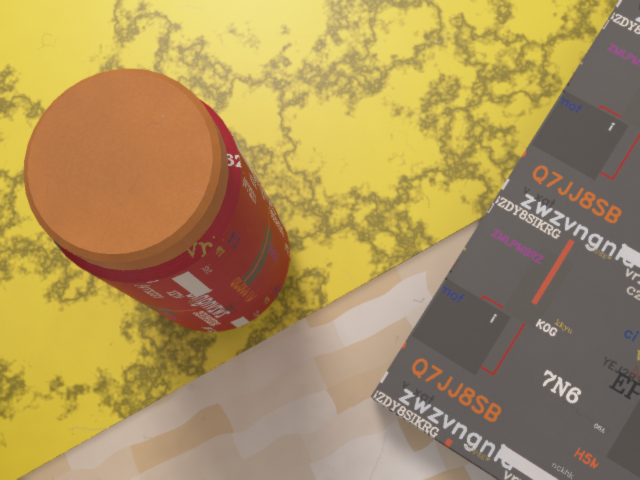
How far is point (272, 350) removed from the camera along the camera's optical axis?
1.343 ft

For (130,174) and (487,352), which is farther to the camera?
(487,352)

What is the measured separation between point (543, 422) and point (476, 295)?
0.052 metres

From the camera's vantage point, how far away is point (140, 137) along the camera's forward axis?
0.286m

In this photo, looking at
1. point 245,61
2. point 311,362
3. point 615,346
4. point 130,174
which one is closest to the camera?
point 130,174

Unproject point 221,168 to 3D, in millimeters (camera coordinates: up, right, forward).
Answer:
(20, -27, 285)

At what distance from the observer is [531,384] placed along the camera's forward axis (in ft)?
1.229

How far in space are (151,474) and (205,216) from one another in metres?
0.159

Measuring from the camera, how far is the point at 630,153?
389 millimetres

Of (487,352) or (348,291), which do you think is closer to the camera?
(487,352)

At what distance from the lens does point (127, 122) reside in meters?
0.287

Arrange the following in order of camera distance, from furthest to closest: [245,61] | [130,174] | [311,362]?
[245,61], [311,362], [130,174]

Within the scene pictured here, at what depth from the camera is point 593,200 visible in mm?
387

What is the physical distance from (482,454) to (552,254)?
0.079 meters

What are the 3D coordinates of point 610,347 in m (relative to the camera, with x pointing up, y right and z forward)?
(-0.039, 0.106, 0.374)

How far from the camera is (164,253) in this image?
11.14 inches

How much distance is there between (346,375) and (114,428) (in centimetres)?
9.5

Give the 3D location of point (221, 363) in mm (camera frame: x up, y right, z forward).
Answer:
(-49, -39, 409)

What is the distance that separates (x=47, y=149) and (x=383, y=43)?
186 mm

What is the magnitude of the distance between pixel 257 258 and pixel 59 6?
0.578 feet

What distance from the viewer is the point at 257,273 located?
359 millimetres

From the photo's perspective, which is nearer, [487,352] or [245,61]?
[487,352]

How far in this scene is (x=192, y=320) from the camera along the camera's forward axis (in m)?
0.374
